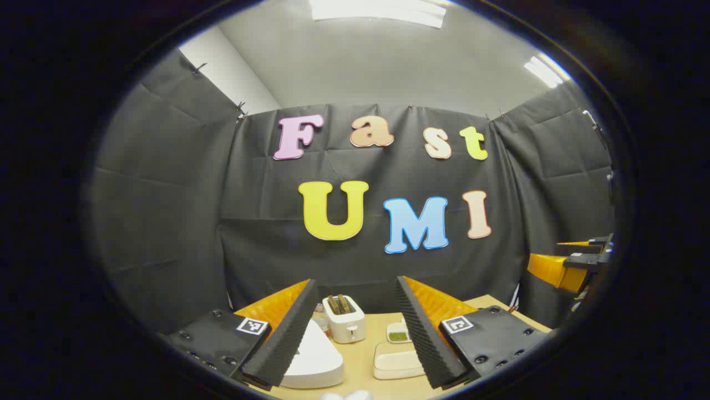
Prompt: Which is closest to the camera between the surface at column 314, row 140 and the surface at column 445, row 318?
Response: the surface at column 445, row 318

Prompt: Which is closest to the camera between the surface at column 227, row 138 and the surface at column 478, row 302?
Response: the surface at column 478, row 302

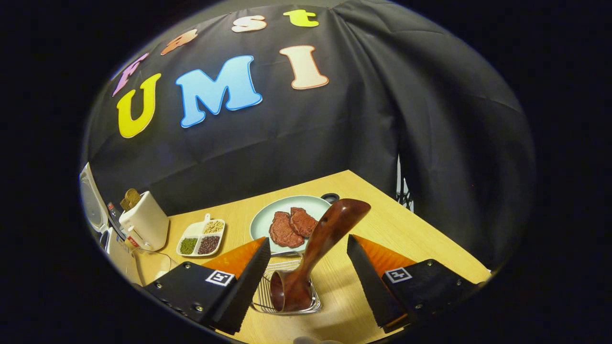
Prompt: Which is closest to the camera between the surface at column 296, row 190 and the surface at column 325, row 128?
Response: the surface at column 296, row 190

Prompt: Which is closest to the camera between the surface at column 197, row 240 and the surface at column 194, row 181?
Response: the surface at column 197, row 240

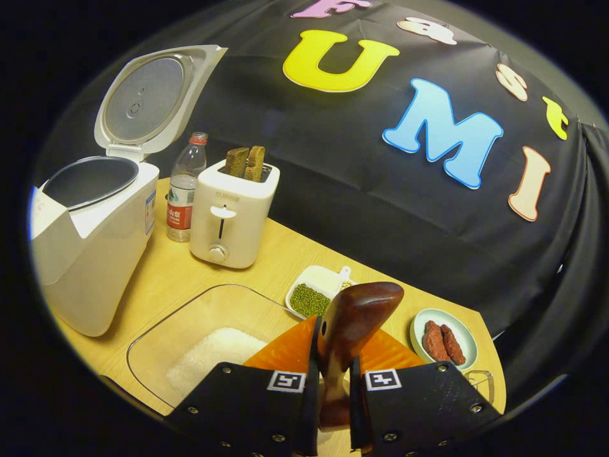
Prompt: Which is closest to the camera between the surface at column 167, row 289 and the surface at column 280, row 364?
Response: the surface at column 280, row 364

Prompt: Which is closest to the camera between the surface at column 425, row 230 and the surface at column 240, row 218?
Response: the surface at column 240, row 218

